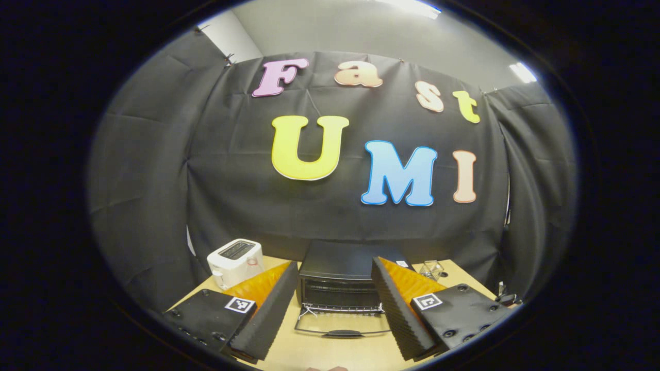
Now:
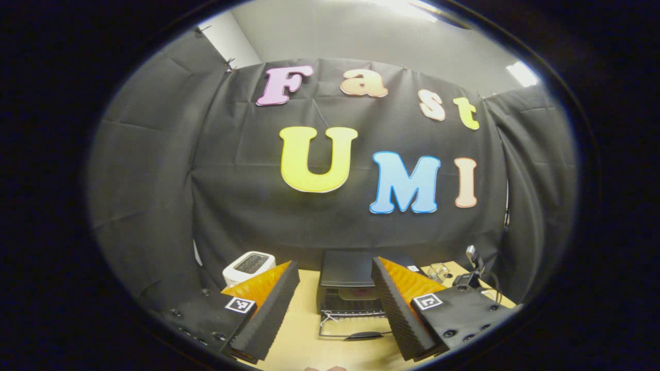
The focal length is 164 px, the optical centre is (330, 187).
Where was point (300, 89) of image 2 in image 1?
[294, 81]
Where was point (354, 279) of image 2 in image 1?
[339, 271]
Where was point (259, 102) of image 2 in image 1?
[254, 93]
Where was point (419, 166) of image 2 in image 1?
[415, 157]
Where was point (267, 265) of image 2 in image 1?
[252, 252]
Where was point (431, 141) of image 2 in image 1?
[428, 133]
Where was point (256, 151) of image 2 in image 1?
[249, 140]
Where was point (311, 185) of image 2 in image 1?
[300, 173]
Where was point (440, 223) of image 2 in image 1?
[436, 218]
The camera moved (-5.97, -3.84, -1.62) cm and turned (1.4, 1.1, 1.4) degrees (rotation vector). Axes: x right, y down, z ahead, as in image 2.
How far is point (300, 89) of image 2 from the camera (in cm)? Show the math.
In image 1: (294, 81)
Lens distortion: too large to triangulate
Depth by eye ~ 74.7 cm
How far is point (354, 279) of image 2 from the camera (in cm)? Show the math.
In image 1: (339, 271)
Lens distortion: too large to triangulate
Depth by eye ~ 41.8 cm
